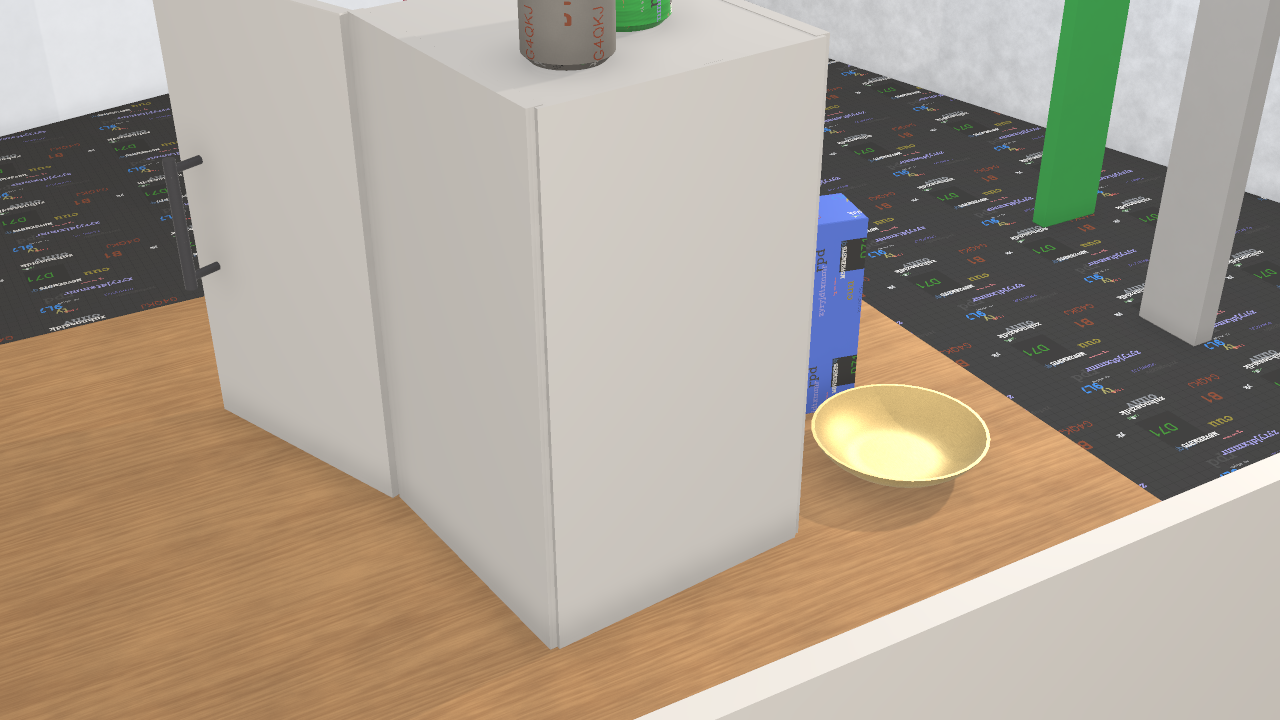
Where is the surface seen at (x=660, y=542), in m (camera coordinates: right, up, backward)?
(0.016, -0.141, -1.125)

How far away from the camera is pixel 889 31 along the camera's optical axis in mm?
4507

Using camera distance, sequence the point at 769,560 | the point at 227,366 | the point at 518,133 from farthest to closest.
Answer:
the point at 227,366 > the point at 769,560 > the point at 518,133

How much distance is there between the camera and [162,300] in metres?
3.313

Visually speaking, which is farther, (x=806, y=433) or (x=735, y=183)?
(x=806, y=433)

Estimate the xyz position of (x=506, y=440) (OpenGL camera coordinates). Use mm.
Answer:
(-97, -58, -1056)

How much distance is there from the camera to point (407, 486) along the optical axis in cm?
125.3

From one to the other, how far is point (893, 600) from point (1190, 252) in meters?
2.164

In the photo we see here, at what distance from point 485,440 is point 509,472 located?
3.5 centimetres

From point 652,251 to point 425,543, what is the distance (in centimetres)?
37.3

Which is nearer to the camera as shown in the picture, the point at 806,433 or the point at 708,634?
the point at 708,634

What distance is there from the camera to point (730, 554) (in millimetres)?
1183

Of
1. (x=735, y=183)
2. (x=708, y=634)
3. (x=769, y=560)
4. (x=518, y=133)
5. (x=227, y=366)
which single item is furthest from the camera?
(x=227, y=366)

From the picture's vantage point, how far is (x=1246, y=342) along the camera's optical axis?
3.130m

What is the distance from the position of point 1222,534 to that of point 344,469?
2.450ft

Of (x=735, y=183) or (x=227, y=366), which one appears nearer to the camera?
(x=735, y=183)

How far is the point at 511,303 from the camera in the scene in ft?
3.221

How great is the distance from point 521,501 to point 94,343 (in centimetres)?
66.5

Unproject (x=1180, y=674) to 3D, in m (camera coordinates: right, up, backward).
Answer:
(0.347, -0.202, -0.934)

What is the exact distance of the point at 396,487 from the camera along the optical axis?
1.270 m

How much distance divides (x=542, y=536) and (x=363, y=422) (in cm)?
26.8

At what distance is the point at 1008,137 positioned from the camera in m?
4.139

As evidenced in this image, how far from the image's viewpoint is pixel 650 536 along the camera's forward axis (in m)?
1.115
